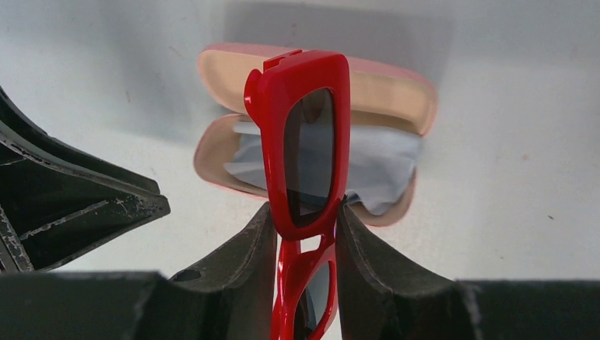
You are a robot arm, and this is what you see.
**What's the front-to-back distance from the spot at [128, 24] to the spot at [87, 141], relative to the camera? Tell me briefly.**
Roughly 5.4 cm farther from the camera.

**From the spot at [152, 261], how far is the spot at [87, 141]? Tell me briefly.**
approx 13.7 cm

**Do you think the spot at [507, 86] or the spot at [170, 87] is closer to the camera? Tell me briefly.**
It's the spot at [507, 86].

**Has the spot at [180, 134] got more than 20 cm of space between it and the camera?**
Yes

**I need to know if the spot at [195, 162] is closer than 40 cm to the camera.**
Yes

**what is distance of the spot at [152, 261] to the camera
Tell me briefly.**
The camera is 35.7 cm from the spot at [152, 261].

